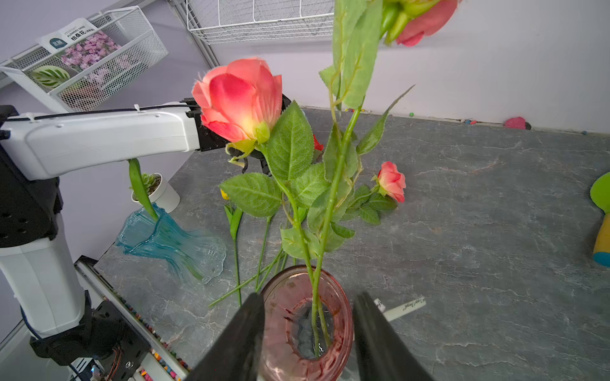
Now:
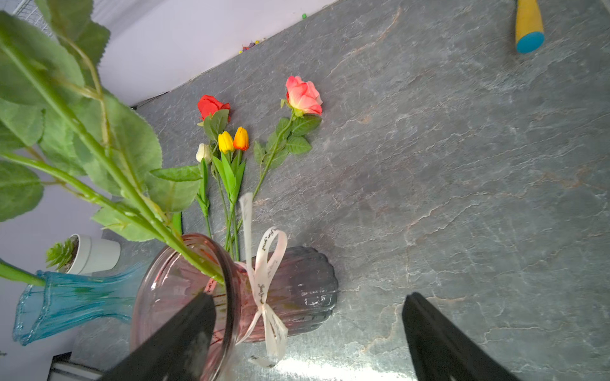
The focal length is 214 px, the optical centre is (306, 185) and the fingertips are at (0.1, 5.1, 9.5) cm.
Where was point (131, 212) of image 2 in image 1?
[306, 240]
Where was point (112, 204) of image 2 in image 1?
[301, 231]
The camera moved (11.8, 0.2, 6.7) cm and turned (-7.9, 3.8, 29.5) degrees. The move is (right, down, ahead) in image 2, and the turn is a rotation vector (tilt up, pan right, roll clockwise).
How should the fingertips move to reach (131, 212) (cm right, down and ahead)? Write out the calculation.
Match in image 1: (306, 240)
Lens distortion: small
With the camera's turn undone = (306, 240) rotated by (7.9, -3.8, -29.5) degrees = (312, 207)
Shift in x = 312 − 131 = 181 px
Pixels from centre = 312 − 306 = 6 px
Depth = (focal length × move right − pixels from centre × move ahead) / shift = (214 × 11.8 − 6 × 6.7) / 181 = (2525.2 − 40.2) / 181 = 2485 / 181 = 13.7 cm
Right of the camera ≈ -11.3 cm
Down from the camera ≈ 1.6 cm
Offset = (right, down, depth) − fingertips = (-11.3, 1.6, 13.7) − (0.1, 5.1, 9.5) = (-11.4, -3.5, 4.2) cm
Between the fingers? no
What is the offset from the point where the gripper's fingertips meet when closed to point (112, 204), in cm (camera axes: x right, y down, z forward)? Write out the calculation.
Match in image 1: (301, 231)
Lens distortion: small
With the camera's turn undone = (301, 231) rotated by (7.9, -3.8, -29.5) degrees = (303, 202)
Shift in x = 303 − 112 = 191 px
Pixels from centre = 303 − 306 = -3 px
Depth = (focal length × move right − pixels from centre × move ahead) / shift = (214 × 11.8 − (-3) × 6.7) / 191 = (2525.2 − (-20.1)) / 191 = 2545.3 / 191 = 13.3 cm
Right of the camera = (x − centre x) × depth / focal length = (112 − 306) × 13.3 / 214 = -12.1 cm
Down from the camera = (y − centre y) × depth / focal length = (204 − 185) × 13.3 / 214 = 1.2 cm
Offset = (right, down, depth) − fingertips = (-12.1, 1.2, 13.3) − (0.1, 5.1, 9.5) = (-12.2, -3.9, 3.8) cm
Between the fingers? no
